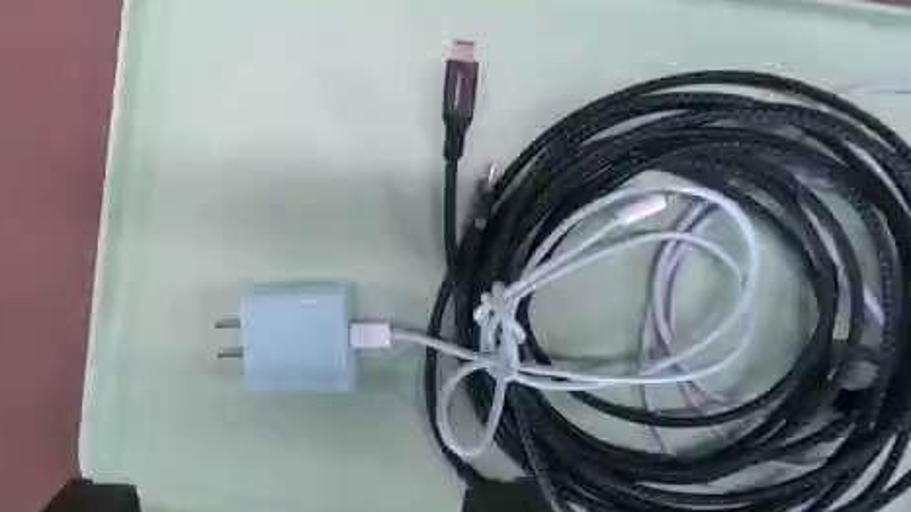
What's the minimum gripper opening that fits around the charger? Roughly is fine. roughly 5 cm
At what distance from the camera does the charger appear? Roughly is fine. roughly 32 cm
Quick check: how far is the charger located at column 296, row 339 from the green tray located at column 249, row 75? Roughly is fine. roughly 11 cm
